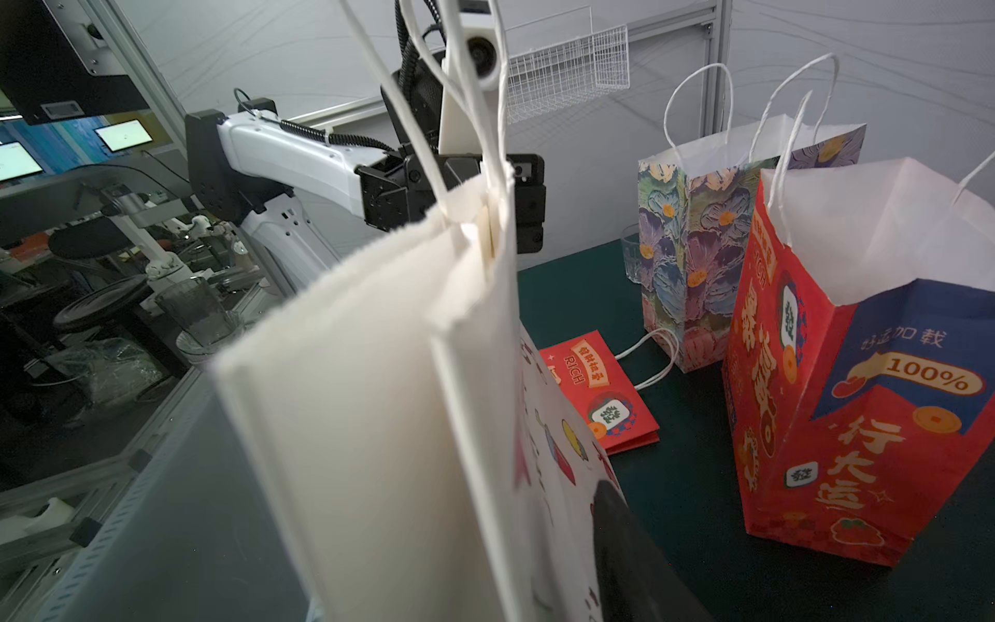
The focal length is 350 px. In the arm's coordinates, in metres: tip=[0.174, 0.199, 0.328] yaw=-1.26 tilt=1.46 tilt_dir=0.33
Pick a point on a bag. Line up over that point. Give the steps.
Bag: pixel (858, 372)
Where the gripper would land: below the image
Gap right in the image ≈ 0.208 m
Gap up in the image ≈ 0.115 m
Image right, in the arm's axes = (cos(yaw), sin(yaw)) = (cos(-1.26), sin(-1.26)) = (0.306, -0.952)
Image up, in the arm's axes = (-sin(yaw), cos(yaw)) = (0.952, 0.306)
Move = gap right × image right + gap up × image up = 0.208 × (0.306, -0.952) + 0.115 × (0.952, 0.306) = (0.173, -0.163) m
New position = tip + move = (0.174, 0.199) + (0.173, -0.163) = (0.347, 0.036) m
Length of the move = √(0.173² + (-0.163)²) = 0.238 m
Lined up already (within 0.02 m)? 0.238 ≥ 0.02, so no
